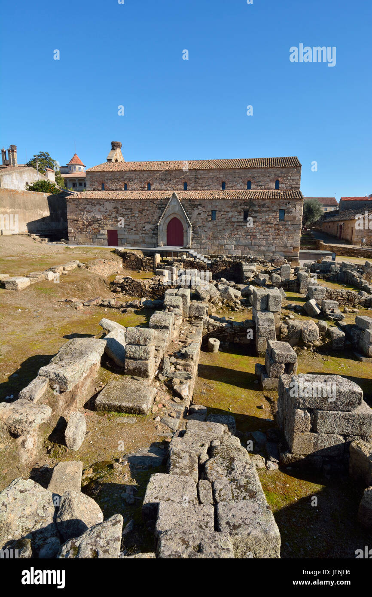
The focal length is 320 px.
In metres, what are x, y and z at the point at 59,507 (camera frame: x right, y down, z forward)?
(-1.32, 2.17, 3.29)

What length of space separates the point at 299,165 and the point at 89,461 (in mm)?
32660

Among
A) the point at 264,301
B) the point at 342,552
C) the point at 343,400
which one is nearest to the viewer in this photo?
the point at 342,552

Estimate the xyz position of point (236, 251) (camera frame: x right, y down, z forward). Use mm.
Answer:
(4644, -4252, 28891)

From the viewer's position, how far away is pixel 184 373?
24.2 feet

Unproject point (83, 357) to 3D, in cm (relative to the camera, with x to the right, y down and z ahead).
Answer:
(-189, 109, 584)

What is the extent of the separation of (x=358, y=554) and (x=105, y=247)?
85.3 feet

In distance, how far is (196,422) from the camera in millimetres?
5559

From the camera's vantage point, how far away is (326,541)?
3980 mm

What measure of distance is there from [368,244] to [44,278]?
37333mm

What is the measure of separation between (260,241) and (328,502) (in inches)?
999

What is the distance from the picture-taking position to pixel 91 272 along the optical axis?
18062 millimetres

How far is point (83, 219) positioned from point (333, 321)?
26.1 m

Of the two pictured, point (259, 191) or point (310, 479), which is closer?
point (310, 479)

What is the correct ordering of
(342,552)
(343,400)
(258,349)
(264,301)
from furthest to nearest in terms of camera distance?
(264,301) → (258,349) → (343,400) → (342,552)

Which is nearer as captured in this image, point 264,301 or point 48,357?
point 48,357

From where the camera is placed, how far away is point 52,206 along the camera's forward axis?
33156mm

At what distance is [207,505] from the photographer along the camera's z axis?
129 inches

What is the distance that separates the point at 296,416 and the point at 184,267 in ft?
63.5

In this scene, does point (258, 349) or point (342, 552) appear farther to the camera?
point (258, 349)

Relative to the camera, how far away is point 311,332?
10.8 meters

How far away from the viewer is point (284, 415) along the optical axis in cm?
595

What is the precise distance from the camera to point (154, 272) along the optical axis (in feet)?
70.8
